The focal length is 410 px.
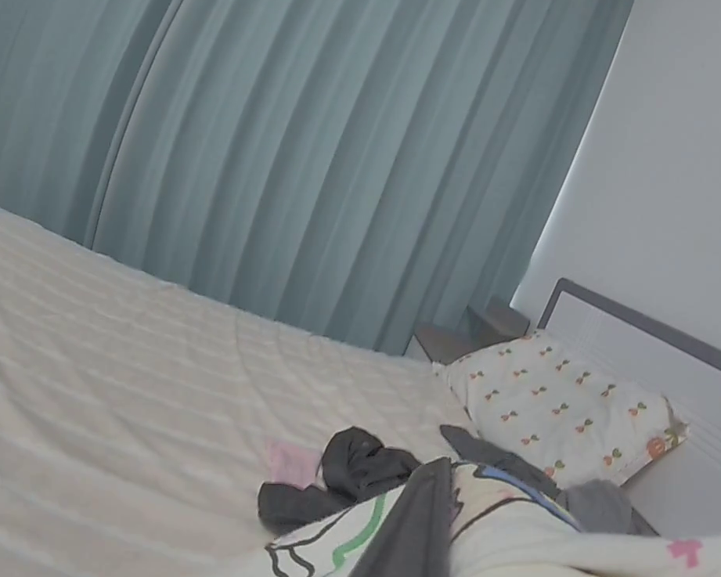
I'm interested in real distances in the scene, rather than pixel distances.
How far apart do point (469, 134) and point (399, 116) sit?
298 millimetres

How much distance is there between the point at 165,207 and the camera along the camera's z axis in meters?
1.445

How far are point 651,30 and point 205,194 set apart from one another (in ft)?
6.141

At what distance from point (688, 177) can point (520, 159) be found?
2.412 feet

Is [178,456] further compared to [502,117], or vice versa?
[502,117]

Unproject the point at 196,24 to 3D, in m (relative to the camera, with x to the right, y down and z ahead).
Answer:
(-0.628, -0.916, 1.273)

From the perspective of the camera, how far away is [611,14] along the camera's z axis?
1336 millimetres

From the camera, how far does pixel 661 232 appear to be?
0.941 m

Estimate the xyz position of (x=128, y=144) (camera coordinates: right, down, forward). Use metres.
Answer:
(-0.855, -0.495, 1.359)

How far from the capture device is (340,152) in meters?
1.442

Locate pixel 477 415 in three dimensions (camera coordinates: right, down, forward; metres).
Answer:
(0.296, 0.336, 1.009)

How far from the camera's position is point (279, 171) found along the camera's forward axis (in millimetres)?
1445

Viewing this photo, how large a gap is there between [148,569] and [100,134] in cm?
145.1

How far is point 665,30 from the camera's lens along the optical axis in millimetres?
1083

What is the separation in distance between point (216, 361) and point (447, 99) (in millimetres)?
1195

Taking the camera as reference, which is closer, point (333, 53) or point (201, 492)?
point (201, 492)

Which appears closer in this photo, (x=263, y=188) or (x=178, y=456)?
(x=178, y=456)

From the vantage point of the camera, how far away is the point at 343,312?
1623 mm

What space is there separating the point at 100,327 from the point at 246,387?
35.1 centimetres

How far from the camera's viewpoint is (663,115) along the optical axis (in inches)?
40.60

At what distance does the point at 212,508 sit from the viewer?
1.752 feet

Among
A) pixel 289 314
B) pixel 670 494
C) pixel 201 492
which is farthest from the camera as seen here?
pixel 289 314

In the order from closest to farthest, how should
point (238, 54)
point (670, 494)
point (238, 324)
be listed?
point (670, 494) → point (238, 324) → point (238, 54)
